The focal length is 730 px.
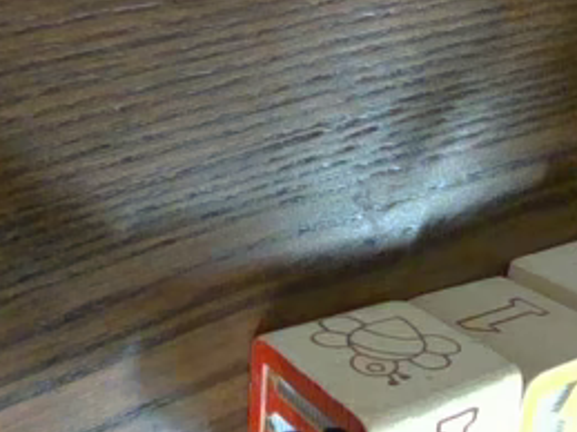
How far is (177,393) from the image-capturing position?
0.367 feet

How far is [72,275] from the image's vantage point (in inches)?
3.81

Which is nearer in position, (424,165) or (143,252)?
(143,252)

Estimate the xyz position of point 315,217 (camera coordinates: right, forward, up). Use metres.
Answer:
(0.004, 0.116, 0.000)

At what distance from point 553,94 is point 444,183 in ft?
0.10

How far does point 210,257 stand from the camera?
0.354ft

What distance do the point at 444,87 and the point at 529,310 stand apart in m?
0.04

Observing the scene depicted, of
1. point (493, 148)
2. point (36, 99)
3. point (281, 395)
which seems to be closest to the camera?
point (36, 99)

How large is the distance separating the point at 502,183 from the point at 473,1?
3.7cm

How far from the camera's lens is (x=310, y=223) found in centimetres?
11.6

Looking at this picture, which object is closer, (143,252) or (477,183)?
(143,252)

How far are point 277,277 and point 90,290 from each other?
0.099 ft

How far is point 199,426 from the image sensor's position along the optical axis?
0.381ft

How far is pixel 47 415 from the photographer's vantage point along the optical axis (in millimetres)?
101

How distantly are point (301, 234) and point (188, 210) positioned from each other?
0.069ft

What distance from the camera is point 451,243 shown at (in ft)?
0.45

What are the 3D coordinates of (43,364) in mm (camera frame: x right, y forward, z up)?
(-33, 99, -20)

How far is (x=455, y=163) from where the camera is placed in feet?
0.43

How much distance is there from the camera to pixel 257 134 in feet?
0.35

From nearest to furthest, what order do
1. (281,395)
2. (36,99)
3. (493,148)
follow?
1. (36,99)
2. (281,395)
3. (493,148)

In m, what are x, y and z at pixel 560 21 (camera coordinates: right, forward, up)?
(0.052, 0.135, 0.037)

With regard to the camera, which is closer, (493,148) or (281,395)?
(281,395)

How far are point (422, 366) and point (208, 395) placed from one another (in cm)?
3.4
